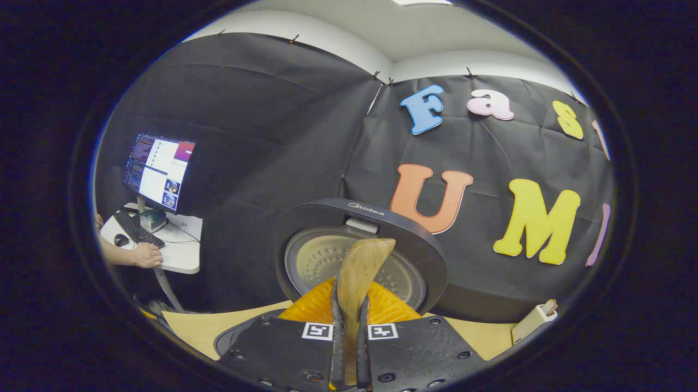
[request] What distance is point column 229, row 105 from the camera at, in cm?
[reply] 76.4
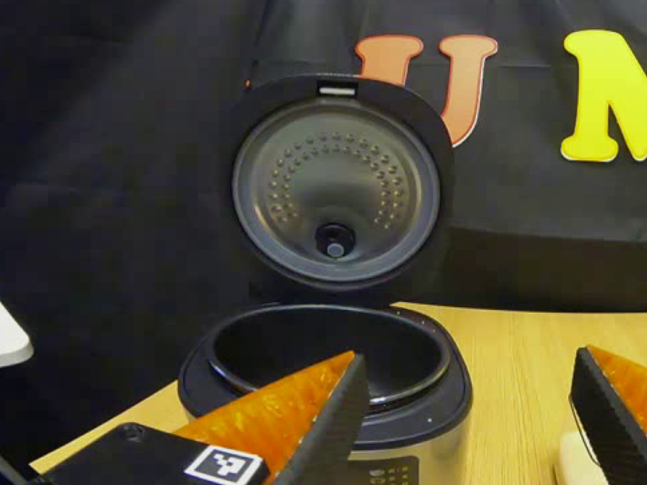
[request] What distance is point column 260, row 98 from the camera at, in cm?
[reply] 33.3
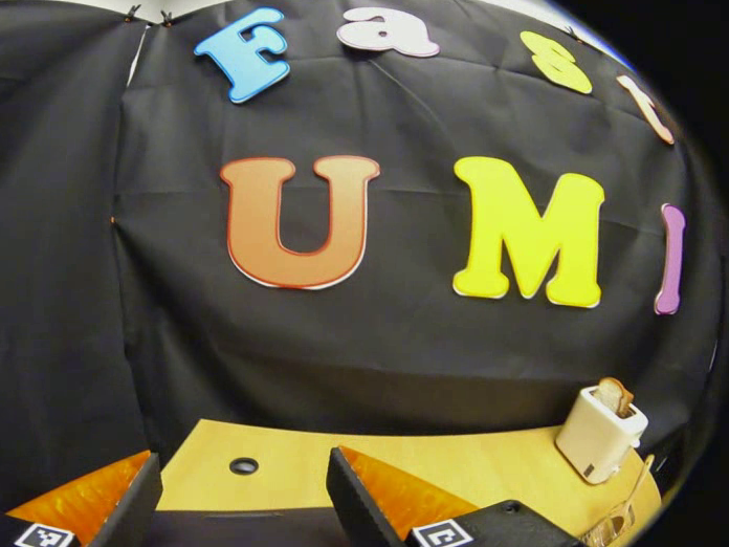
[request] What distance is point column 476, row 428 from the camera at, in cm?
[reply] 62.6
